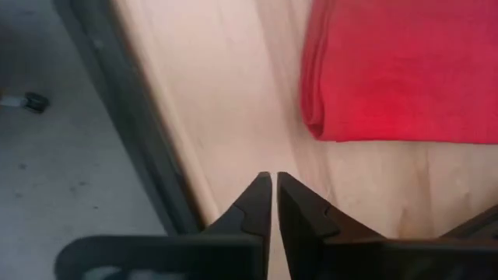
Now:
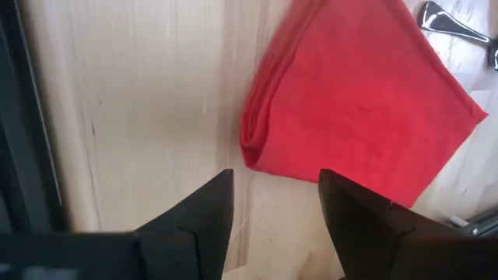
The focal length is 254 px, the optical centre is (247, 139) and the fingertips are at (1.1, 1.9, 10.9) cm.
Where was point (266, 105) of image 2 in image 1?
[317, 86]
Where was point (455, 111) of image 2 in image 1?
out of view
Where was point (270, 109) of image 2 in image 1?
[321, 89]
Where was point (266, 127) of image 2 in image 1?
[322, 104]
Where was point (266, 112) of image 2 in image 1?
[318, 92]
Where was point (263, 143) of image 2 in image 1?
[323, 118]
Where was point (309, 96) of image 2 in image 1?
[351, 66]
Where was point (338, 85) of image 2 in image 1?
[376, 48]
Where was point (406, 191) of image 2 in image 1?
[490, 127]
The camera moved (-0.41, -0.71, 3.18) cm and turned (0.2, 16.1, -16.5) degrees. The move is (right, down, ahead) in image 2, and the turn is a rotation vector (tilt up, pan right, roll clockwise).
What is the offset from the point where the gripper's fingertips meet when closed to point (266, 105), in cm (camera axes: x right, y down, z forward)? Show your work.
Match in image 1: (317, 86)
Lens distortion: small
With the camera's turn undone = (317, 86) rotated by (-0.2, -16.1, 16.5) degrees = (256, 100)
Parallax in x = 256 - 266 = -10 px
Pixels from centre = 256 - 247 = 9 px
Depth = (focal length × move right - pixels from centre × move ahead) / parallax = (254 × (-0.41) - 9 × 3.18) / (-10) = (-104.14 - 28.62) / (-10) = -132.76 / (-10) = 13.3 cm
Right of the camera = (x - centre x) × depth / focal length = (266 - 247) × 13.3 / 254 = 1.0 cm
Down from the camera = (y - centre y) × depth / focal length = (105 - 139) × 13.3 / 254 = -1.8 cm
From the fingertips = (right, down, depth) - fingertips = (1.0, -1.8, 13.3) - (1.1, 1.9, 10.9) = (-0.1, -3.7, 2.4) cm
Between the fingers? no
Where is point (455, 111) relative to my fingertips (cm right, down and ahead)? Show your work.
Match in image 1: out of view, so can't triangulate
Depth ≈ 20.8 cm
Right of the camera ≈ 17.3 cm
Down from the camera ≈ -2.3 cm
From the fingertips = (right, down, depth) - fingertips = (17.3, -2.3, 20.8) - (1.1, 1.9, 10.9) = (16.2, -4.2, 9.9) cm
Between the fingers? no
